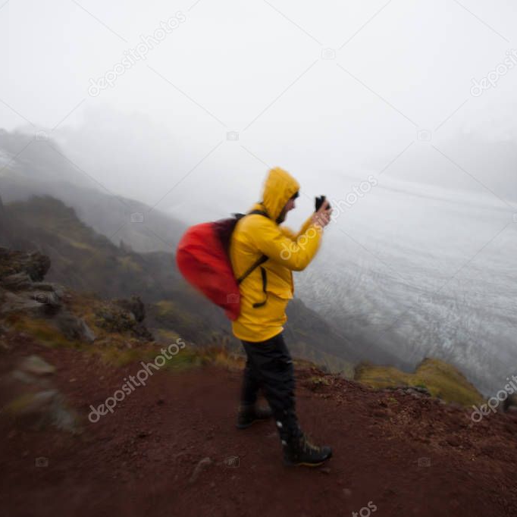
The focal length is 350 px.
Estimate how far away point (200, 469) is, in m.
3.913
